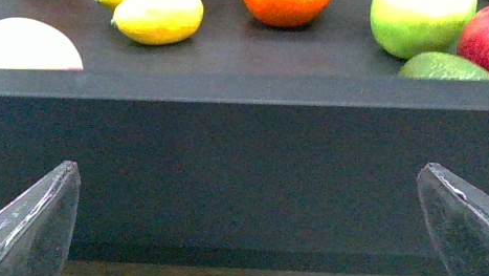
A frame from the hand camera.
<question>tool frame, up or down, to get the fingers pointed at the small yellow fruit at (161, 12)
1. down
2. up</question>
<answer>1.</answer>
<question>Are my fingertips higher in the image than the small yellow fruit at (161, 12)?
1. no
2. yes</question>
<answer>1.</answer>
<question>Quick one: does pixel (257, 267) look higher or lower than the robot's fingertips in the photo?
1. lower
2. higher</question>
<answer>1.</answer>
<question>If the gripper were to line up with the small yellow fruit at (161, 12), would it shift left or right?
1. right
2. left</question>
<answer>2.</answer>
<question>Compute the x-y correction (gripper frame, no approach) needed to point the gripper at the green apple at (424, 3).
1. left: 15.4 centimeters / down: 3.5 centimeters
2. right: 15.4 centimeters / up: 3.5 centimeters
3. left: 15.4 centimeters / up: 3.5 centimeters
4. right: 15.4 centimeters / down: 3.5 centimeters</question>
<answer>4.</answer>
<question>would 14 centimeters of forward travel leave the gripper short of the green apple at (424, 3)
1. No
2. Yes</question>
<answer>2.</answer>
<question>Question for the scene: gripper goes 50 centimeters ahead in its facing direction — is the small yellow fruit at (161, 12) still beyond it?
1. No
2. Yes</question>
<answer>1.</answer>
